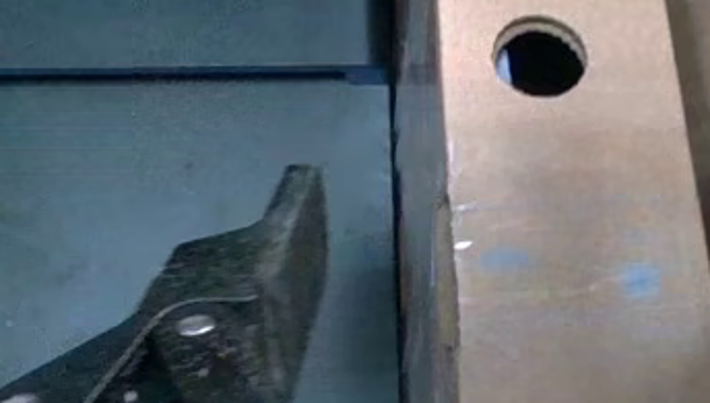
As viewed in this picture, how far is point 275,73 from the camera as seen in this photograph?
31.3cm

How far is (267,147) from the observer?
31.1 cm

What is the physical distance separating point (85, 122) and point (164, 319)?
21.0 cm

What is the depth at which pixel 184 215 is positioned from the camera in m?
0.308

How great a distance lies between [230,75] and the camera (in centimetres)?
31.1

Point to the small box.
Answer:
(556, 162)

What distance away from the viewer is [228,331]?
0.362 ft

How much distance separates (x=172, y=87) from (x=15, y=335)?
0.093m

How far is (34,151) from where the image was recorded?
309 mm

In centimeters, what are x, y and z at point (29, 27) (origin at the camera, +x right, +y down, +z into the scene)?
(-10.3, -5.6, 30.5)

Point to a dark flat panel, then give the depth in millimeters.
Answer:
(141, 180), 309 millimeters

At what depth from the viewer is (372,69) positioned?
0.307m

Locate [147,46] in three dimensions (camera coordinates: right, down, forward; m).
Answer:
(-0.067, -0.051, 0.306)

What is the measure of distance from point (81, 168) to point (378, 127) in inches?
3.85

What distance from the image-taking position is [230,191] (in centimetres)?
30.9
